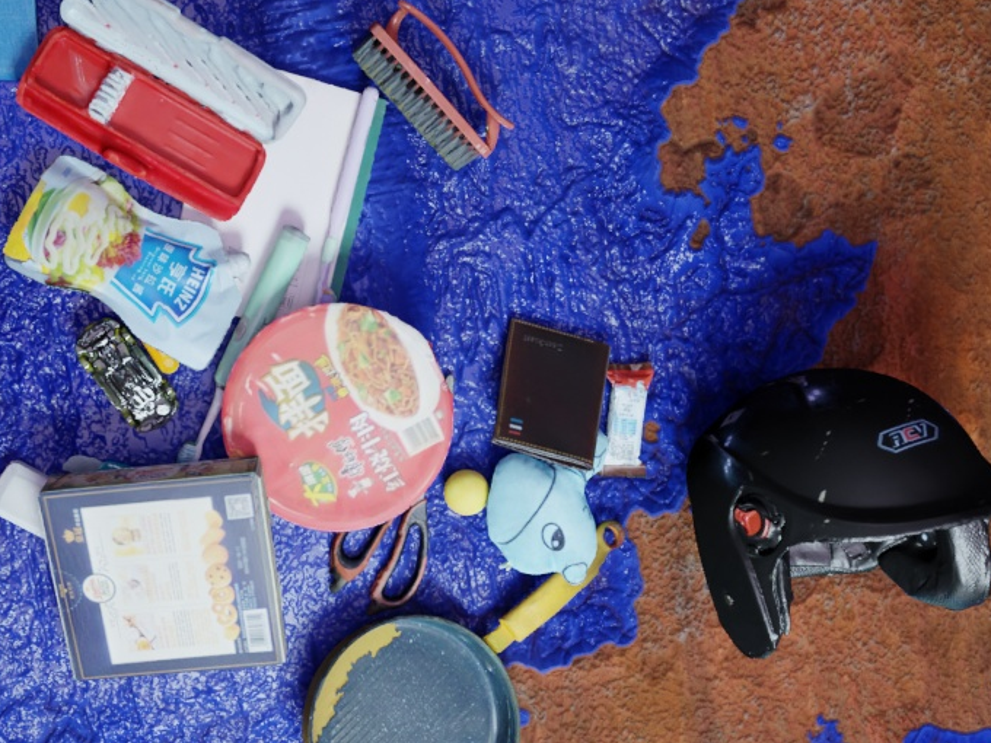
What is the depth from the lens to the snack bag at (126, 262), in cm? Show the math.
Edges: (26, 201), (234, 317)
Actual size across the line of sight ≈ 19.6 cm
Size in pixels = √((234 − 26)² + (317 − 201)²) = 238 px
Focal length ≈ 1340 px
Distance = focal length × actual size / size in pixels = 1340 × 19.6 / 238 = 110.4 cm
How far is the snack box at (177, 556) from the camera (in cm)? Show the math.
Edges: (51, 578), (274, 557)
Actual size across the line of sight ≈ 18.6 cm
Size in pixels = √((274 − 51)² + (578 − 557)²) = 224 px
Distance = focal length × actual size / size in pixels = 1340 × 18.6 / 224 = 111.3 cm
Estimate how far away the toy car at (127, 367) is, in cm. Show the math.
Edges: (88, 324), (164, 423)
Actual size across the line of sight ≈ 10.5 cm
Size in pixels = √((164 − 88)² + (423 − 324)²) = 125 px
Distance = focal length × actual size / size in pixels = 1340 × 10.5 / 125 = 112.6 cm
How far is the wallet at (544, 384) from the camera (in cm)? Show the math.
Edges: (560, 330), (542, 458)
Actual size across the line of sight ≈ 11.3 cm
Size in pixels = √((560 − 542)² + (458 − 330)²) = 129 px
Distance = focal length × actual size / size in pixels = 1340 × 11.3 / 129 = 117.4 cm
